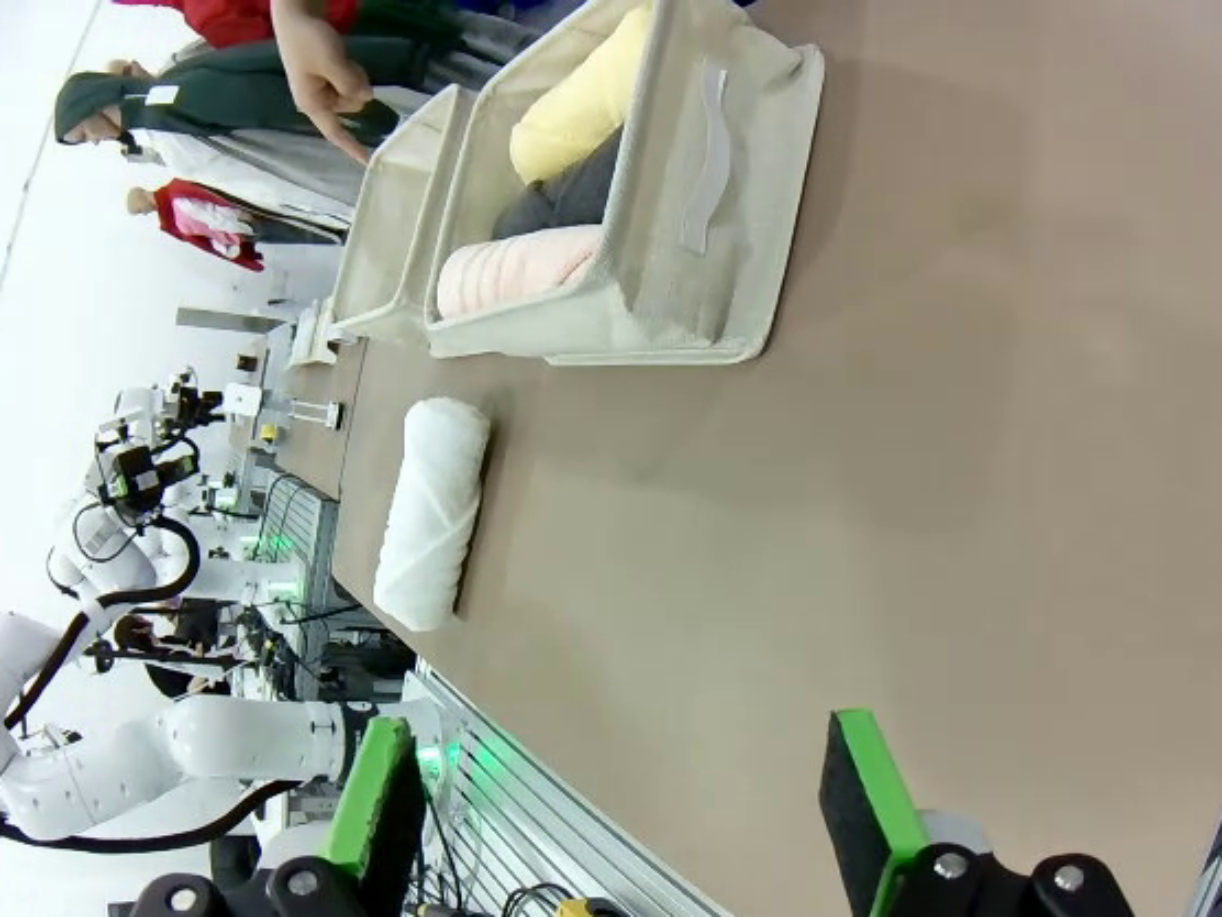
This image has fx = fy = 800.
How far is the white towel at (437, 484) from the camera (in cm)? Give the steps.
Actual size ≈ 22.0 cm
Edge pixels: (410, 629), (454, 400)
Apparent size = √((454 − 410)² + (629 − 400)²) = 233 px
Depth = focal length × actual size / apparent size = 800 × 22.0 / 233 = 75.5 cm
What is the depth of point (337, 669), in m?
2.315
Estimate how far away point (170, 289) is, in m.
4.220
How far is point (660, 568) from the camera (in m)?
0.512
